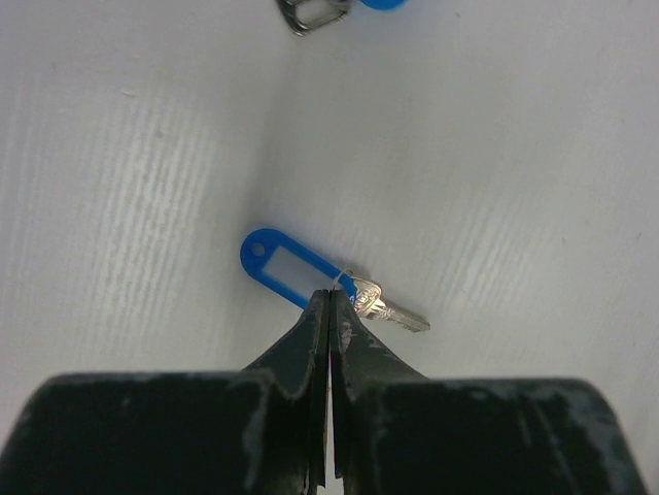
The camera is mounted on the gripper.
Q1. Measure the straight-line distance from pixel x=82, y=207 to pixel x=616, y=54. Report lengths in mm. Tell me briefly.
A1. approx 219 millimetres

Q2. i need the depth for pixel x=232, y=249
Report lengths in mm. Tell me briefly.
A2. It's roughly 154 millimetres from the lens.

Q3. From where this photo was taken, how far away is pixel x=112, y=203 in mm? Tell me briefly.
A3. I'd say 140 millimetres.

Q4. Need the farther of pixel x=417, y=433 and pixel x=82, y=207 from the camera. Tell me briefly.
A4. It's pixel x=82, y=207.

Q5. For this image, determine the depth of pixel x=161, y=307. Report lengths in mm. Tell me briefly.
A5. Its depth is about 154 millimetres.

